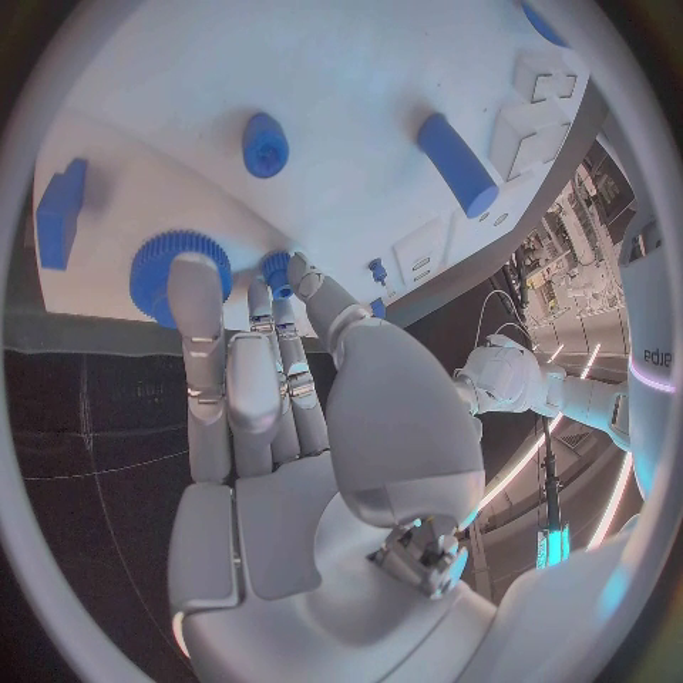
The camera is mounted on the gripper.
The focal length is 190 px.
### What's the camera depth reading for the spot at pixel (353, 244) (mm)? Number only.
139

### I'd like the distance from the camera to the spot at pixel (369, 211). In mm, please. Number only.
111

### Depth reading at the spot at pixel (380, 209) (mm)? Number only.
113

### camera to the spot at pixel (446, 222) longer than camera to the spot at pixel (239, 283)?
Yes

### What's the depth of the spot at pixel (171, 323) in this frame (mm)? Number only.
119

